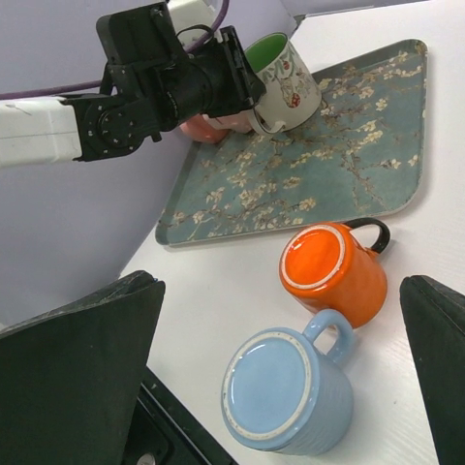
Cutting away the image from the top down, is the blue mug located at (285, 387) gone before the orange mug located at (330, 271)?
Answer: no
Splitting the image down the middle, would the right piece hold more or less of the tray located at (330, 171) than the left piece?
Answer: more
